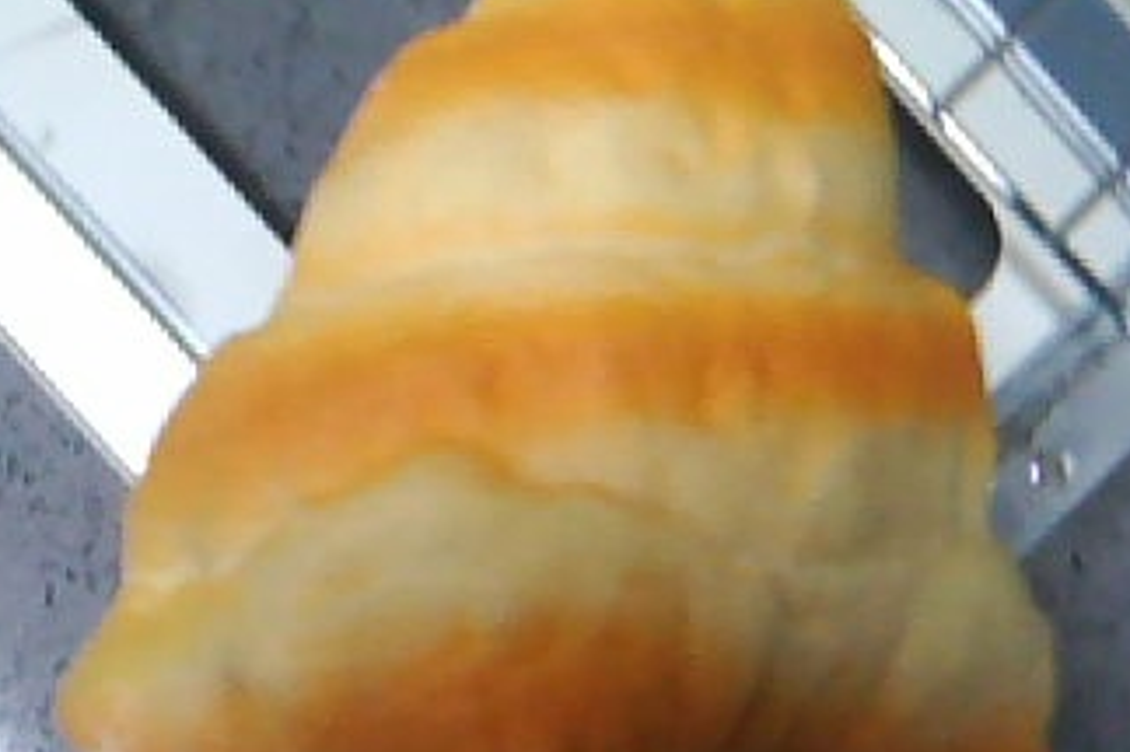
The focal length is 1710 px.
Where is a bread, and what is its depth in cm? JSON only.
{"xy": [568, 526], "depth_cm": 11.2}
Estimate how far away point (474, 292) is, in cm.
12.0
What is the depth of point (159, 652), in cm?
11.6
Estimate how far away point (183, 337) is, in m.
0.251
